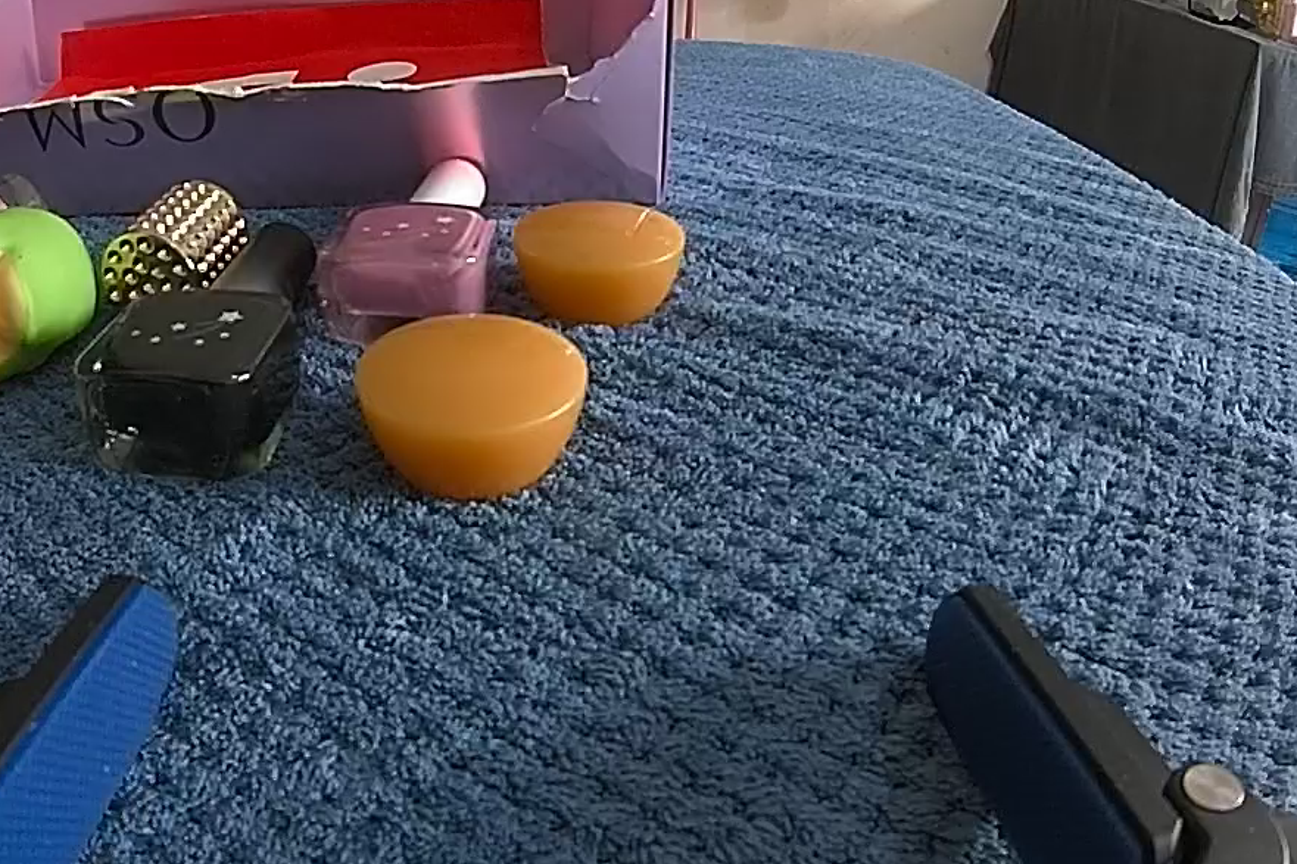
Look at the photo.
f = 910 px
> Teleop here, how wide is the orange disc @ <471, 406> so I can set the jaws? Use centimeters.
Approximately 3.4 cm.
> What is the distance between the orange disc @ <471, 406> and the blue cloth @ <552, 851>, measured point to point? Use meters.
Roughly 0.069 m.
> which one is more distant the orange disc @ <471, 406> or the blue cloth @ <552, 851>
Probably the orange disc.
